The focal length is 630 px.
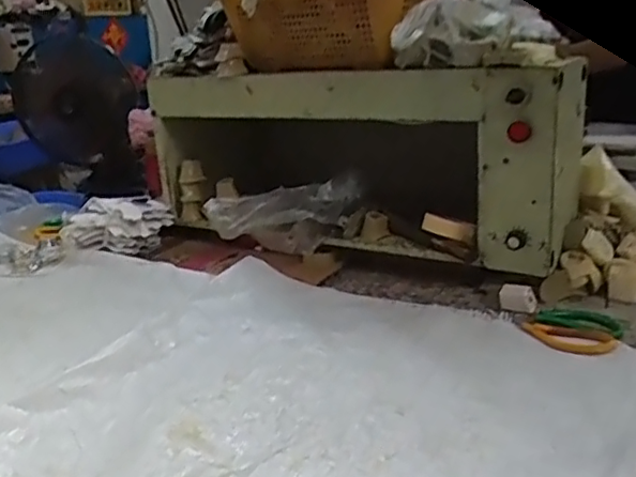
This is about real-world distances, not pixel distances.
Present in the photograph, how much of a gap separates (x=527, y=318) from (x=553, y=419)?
0.232m

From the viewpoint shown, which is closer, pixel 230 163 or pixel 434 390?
pixel 434 390

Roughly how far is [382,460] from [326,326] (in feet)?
0.894

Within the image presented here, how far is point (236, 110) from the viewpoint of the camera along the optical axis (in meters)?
1.079

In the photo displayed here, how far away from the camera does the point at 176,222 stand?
120.0 centimetres

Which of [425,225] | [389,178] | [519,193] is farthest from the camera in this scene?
[389,178]

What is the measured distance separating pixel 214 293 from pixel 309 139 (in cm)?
33.3

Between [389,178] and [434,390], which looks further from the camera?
[389,178]

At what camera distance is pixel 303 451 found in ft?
1.984

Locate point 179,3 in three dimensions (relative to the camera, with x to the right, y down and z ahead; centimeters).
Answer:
(-30.9, -52.4, 141.1)

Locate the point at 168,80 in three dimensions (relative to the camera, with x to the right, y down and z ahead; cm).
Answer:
(-26.0, -27.5, 110.0)

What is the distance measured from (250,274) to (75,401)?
35.7cm

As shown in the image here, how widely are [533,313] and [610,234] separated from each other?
257mm

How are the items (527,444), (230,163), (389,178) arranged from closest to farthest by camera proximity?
(527,444) < (389,178) < (230,163)

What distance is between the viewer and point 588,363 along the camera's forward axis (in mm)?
741

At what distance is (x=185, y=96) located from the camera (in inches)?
43.75

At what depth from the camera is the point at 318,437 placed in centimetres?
62.6

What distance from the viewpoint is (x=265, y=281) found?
98.3 cm

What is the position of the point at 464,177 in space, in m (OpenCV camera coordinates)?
(0.222, -0.093, 0.960)

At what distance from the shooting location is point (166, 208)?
1.216 metres

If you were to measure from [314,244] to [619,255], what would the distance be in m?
0.469

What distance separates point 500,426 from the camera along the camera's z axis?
63.6 centimetres

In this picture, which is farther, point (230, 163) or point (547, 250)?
point (230, 163)
